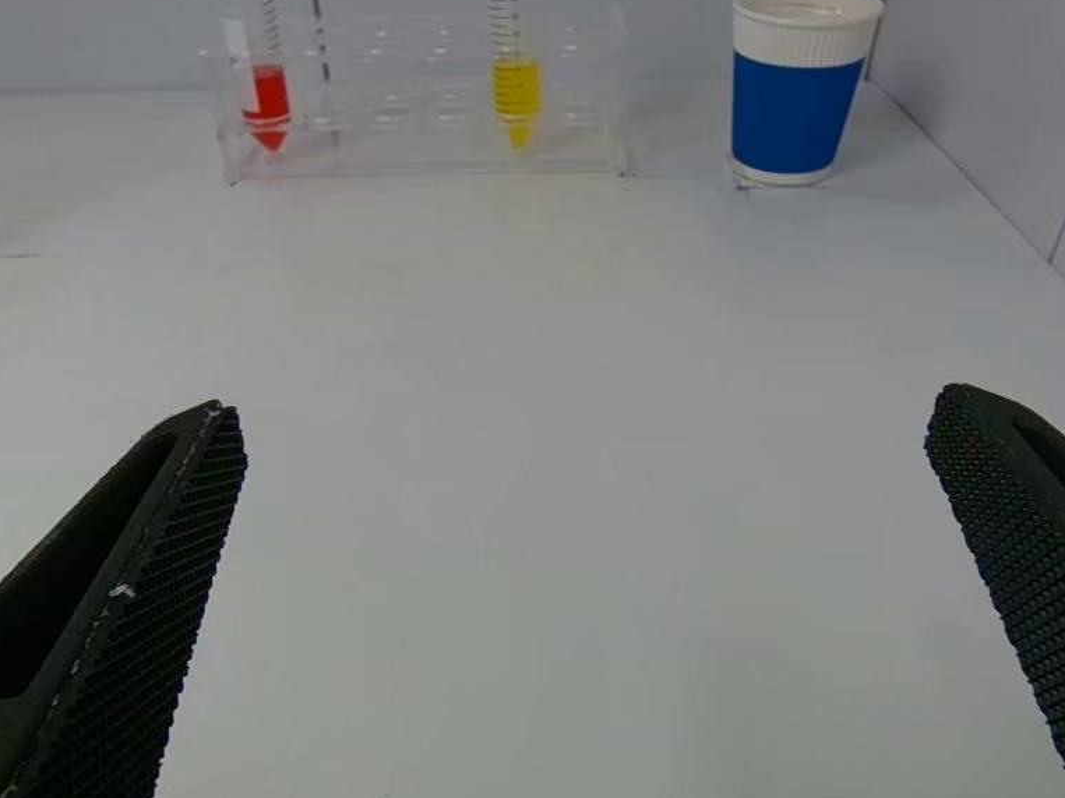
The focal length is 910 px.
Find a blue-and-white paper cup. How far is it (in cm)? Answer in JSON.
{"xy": [804, 24], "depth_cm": 45.0}
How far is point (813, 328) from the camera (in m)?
0.398
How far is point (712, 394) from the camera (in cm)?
36.2
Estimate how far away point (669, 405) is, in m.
0.356
